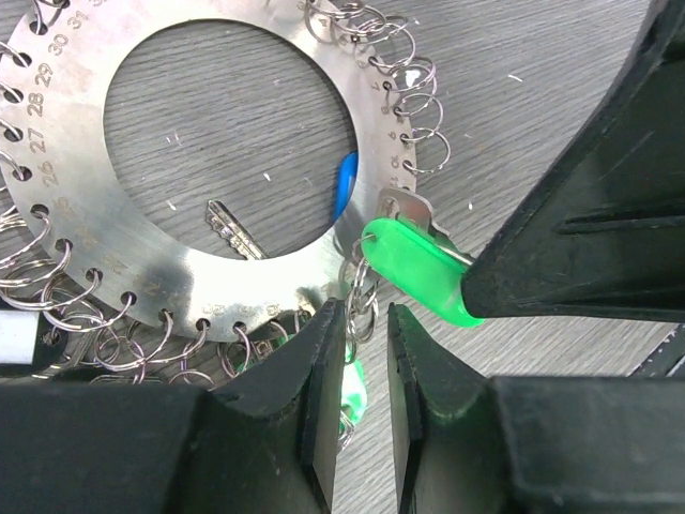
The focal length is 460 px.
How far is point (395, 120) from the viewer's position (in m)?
0.191

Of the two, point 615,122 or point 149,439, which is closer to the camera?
point 149,439

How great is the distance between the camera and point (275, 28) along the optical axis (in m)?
0.176

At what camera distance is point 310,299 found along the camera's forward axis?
16.4 centimetres

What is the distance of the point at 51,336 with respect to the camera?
0.134m

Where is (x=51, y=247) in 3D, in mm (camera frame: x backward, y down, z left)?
(-135, -3, 82)

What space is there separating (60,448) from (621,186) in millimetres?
114

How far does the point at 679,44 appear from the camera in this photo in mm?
84

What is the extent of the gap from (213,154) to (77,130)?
40 mm

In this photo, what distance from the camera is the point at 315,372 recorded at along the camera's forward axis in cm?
9.0

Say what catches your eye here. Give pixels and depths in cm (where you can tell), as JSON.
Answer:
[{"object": "small split ring", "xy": [361, 287]}, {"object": "green key", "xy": [416, 270], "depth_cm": 14.3}, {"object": "keyring", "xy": [58, 214]}]

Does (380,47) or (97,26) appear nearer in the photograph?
(97,26)

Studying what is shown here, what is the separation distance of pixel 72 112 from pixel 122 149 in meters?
0.016

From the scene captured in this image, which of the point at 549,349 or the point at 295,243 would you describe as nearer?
the point at 295,243

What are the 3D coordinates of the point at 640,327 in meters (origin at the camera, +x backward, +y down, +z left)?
(-0.255, 0.041, -0.173)

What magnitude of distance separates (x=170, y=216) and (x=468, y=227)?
0.409 feet

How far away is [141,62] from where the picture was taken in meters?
0.155

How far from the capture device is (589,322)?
236 millimetres
